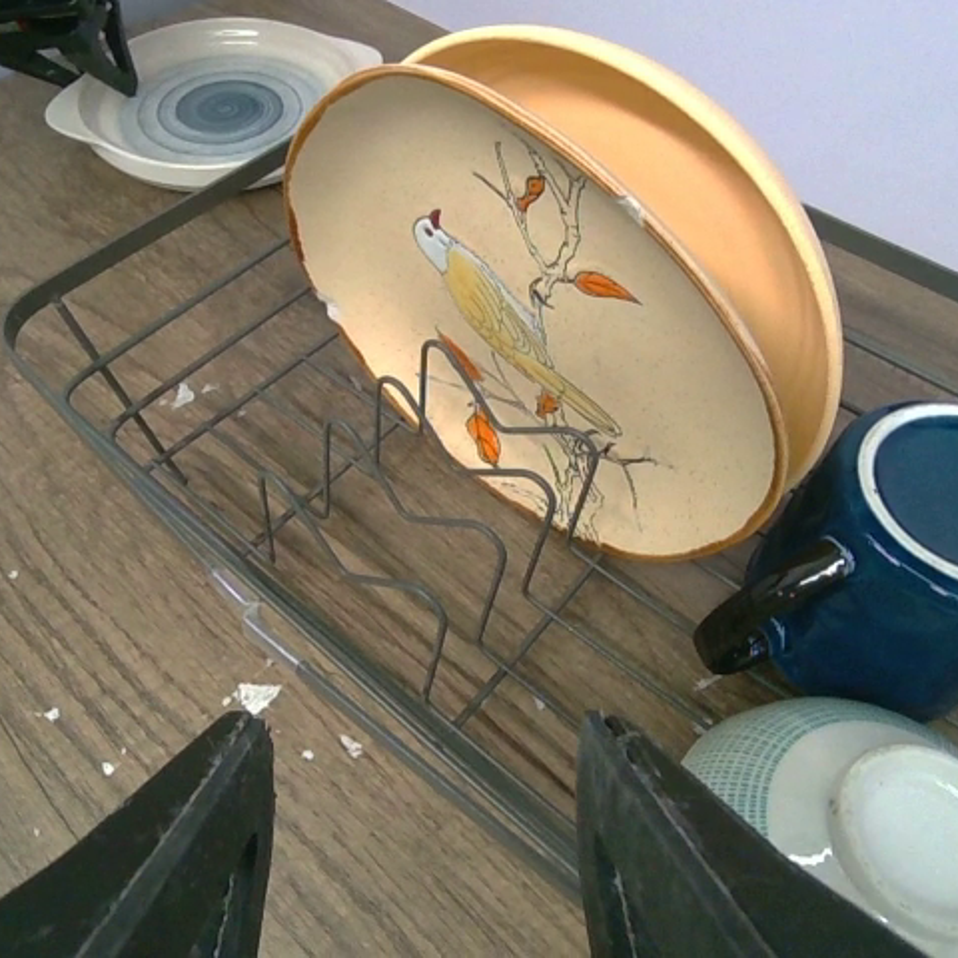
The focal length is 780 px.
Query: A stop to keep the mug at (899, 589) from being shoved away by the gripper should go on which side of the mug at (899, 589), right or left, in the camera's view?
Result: Right.
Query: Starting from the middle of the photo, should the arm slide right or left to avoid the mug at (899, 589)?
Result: Left.
